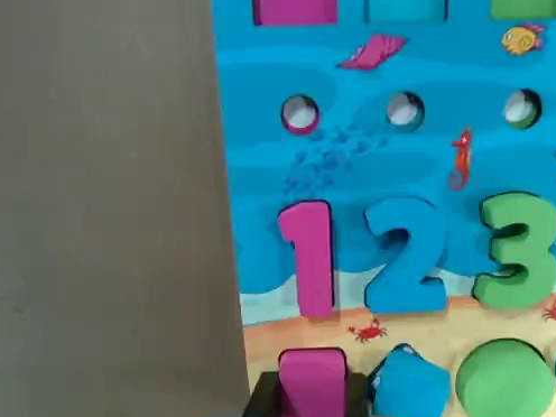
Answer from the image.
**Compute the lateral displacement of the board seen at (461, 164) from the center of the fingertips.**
1.9 inches to the right

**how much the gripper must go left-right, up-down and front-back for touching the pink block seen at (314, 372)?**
0.0 inches to the right, 0.6 inches up and 0.6 inches back

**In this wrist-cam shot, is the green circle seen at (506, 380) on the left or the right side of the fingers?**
Right

